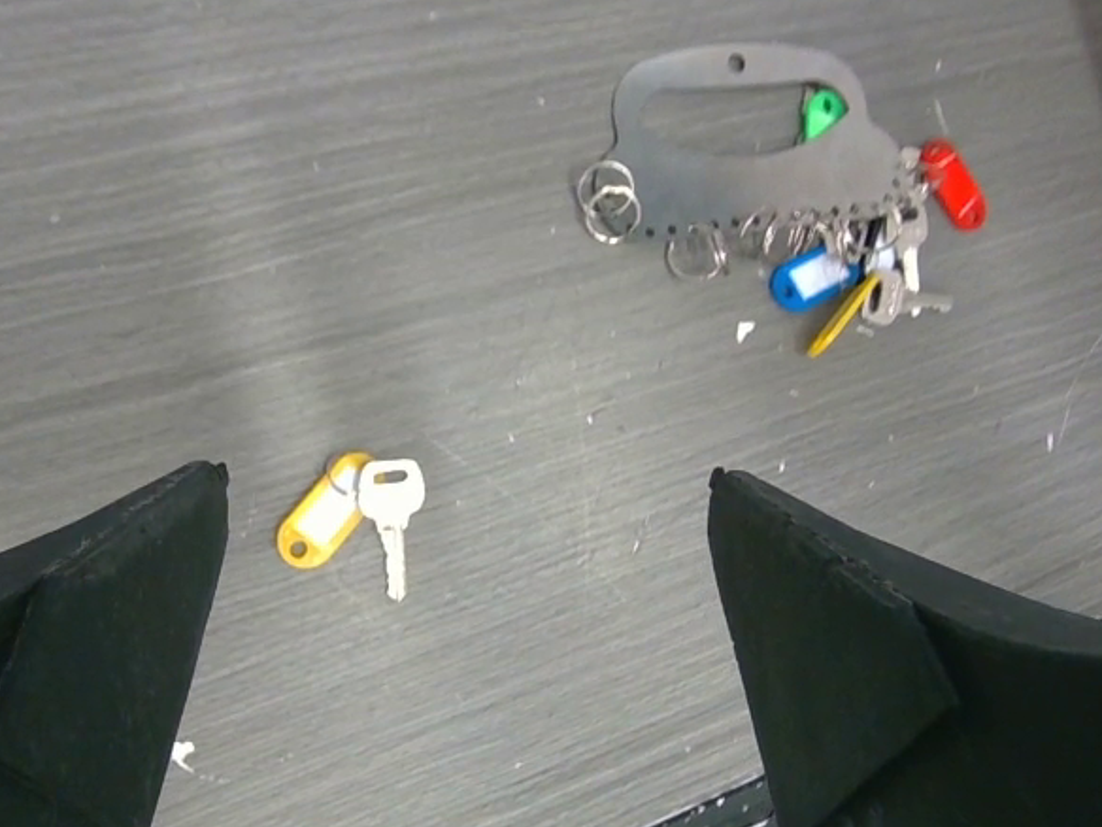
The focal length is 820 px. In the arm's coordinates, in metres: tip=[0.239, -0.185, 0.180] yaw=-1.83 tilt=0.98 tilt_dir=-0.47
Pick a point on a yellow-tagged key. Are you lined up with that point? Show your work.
Yellow-tagged key: at (321, 522)
Going straight down, the gripper lands at: (341, 462)
Offset right in the image: about -0.008 m
Offset up in the image: about -0.022 m
Image right, in the arm's axes = (cos(yaw), sin(yaw)) = (cos(-1.83), sin(-1.83)) = (-0.256, -0.967)
Image up, in the arm's axes = (-sin(yaw), cos(yaw)) = (0.967, -0.256)
Move = offset right * image right + offset up * image up = -0.008 * (-0.256, -0.967) + (-0.022) * (0.967, -0.256) = (-0.019, 0.013) m
Target = tip + move = (0.239, -0.185) + (-0.019, 0.013) = (0.220, -0.172) m
Distance to move = sqrt((-0.019)^2 + 0.013^2) = 0.023 m
Lined up (within 0.02 m)? 0.023 >= 0.02, so no
